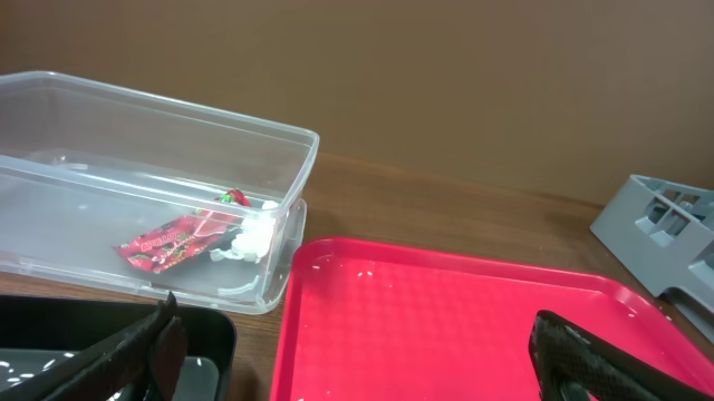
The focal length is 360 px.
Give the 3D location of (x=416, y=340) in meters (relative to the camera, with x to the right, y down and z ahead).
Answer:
(0.051, 0.120, 0.311)

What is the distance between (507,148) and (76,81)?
2.013 ft

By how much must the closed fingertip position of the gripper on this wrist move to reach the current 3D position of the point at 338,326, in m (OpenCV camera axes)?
(-0.015, 0.072, 0.210)

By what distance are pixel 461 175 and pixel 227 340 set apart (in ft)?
1.674

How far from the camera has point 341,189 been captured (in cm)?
52.1

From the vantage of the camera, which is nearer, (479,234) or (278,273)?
(278,273)

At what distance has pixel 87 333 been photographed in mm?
237

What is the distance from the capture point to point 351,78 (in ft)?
1.856

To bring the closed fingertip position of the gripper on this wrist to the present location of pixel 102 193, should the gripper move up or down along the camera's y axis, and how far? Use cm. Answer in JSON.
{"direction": "up", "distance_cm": 3.9}

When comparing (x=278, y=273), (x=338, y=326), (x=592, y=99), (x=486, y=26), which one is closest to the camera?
(x=338, y=326)

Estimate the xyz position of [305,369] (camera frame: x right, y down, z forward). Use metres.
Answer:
(-0.039, 0.124, 0.266)

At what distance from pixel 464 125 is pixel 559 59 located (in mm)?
169

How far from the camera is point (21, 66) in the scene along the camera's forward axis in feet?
1.809

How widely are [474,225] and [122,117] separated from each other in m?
0.465

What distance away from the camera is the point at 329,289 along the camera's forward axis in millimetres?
342

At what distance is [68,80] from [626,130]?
804 millimetres

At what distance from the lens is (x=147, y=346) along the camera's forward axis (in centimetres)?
8.0

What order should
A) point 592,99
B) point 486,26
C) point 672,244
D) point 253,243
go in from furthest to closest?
point 592,99, point 486,26, point 672,244, point 253,243

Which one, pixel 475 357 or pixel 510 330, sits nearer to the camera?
pixel 475 357

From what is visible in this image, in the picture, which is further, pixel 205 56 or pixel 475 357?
pixel 205 56

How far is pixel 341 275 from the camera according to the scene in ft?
1.182

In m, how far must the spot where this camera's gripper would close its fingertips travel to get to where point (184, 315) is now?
0.191

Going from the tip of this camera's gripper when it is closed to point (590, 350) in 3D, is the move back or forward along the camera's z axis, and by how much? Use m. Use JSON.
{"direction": "back", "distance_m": 0.024}

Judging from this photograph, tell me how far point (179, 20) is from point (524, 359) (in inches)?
23.94

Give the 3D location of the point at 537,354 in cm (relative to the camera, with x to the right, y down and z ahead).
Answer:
(4.6, 3.9, 9.2)

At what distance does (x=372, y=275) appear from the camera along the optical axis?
1.213 ft

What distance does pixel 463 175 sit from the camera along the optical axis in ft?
2.132
